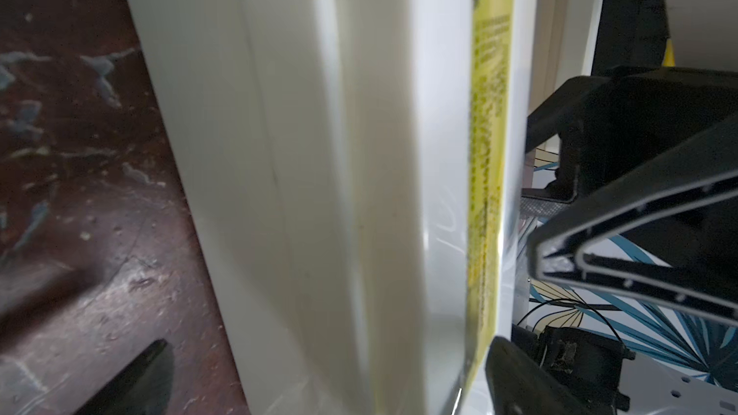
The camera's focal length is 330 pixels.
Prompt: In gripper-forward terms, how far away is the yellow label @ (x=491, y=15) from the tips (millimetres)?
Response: 10

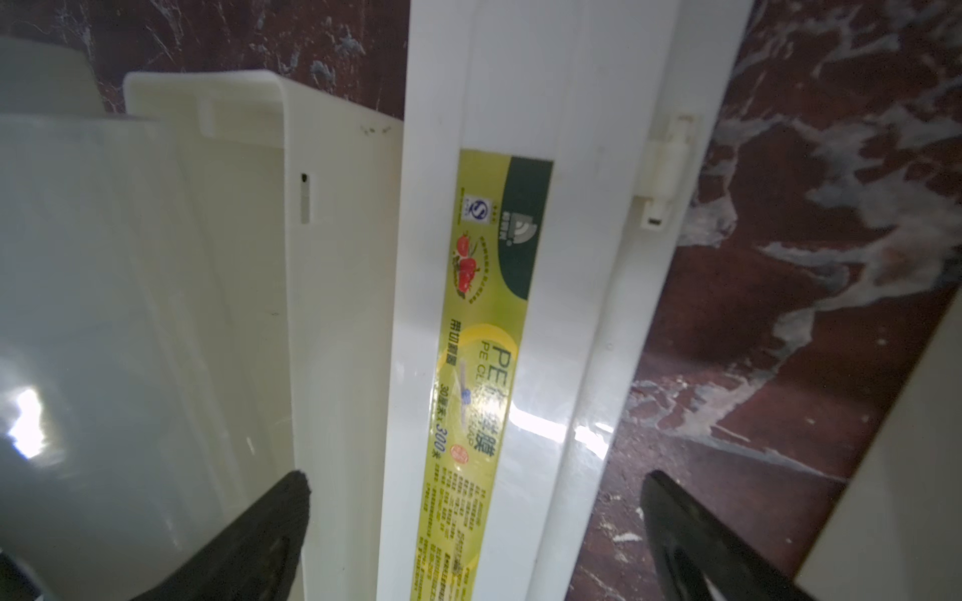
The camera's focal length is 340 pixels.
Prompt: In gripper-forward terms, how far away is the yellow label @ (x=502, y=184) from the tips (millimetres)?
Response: 43

